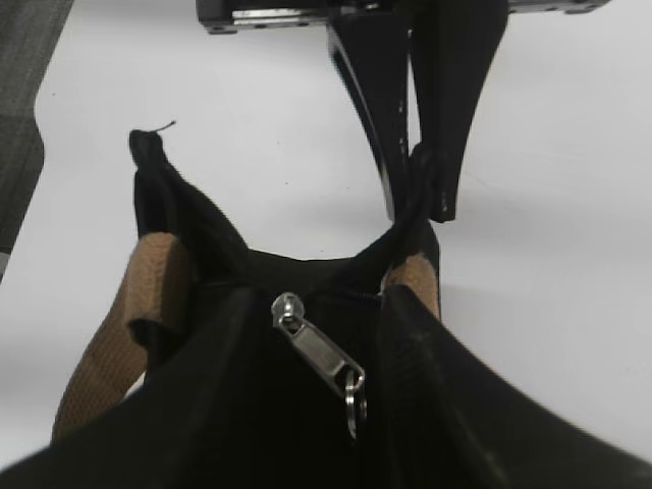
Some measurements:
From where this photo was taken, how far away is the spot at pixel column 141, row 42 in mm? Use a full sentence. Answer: Looking through the camera, the spot at pixel column 141, row 42 is about 415mm away.
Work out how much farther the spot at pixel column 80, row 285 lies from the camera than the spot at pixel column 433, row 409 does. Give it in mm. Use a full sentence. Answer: The depth of the spot at pixel column 80, row 285 minus the depth of the spot at pixel column 433, row 409 comes out to 250mm.
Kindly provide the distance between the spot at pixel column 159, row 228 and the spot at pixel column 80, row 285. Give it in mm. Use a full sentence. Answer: The actual distance between the spot at pixel column 159, row 228 and the spot at pixel column 80, row 285 is close to 204mm.
